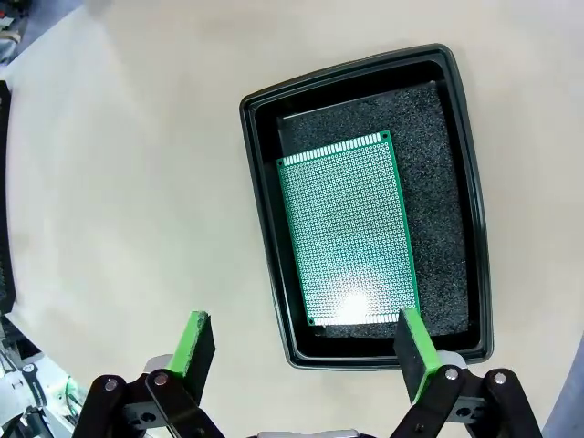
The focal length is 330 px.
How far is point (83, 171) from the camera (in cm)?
33.8
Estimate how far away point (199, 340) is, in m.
0.114
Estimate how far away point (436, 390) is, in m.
0.079
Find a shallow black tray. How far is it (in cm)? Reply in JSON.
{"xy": [426, 64], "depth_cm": 16.5}
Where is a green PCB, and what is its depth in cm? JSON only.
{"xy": [341, 191], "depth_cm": 21.0}
